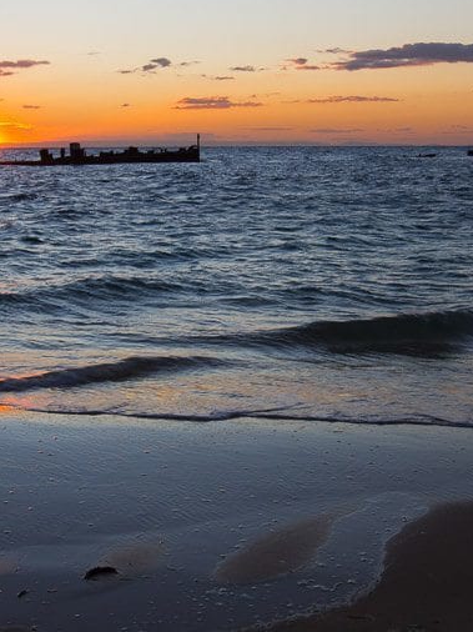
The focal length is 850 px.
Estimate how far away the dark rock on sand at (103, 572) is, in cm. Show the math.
Endpoints: (82, 578), (118, 570)
True span ≈ 18.5 cm
Span in the image = √((118 - 82)² + (578 - 570)²) = 37 px
Distance = focal length · true span / span in the image = 850 · 18.5 / 37 = 425.0 cm
